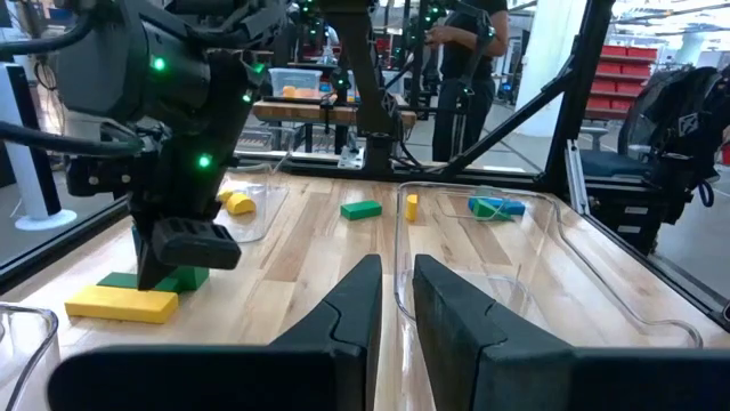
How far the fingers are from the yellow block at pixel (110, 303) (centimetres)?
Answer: 33.1 cm
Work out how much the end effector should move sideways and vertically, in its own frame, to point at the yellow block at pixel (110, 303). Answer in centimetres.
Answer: left by 24.1 cm and down by 13.6 cm
